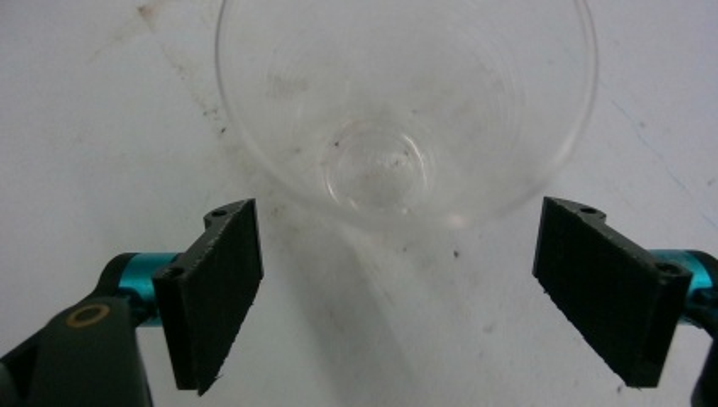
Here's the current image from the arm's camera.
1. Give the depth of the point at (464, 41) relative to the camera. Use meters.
About 0.17 m from the camera.
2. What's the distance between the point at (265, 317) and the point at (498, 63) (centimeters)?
That's roughly 15 cm.
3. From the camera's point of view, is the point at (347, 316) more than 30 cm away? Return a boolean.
false
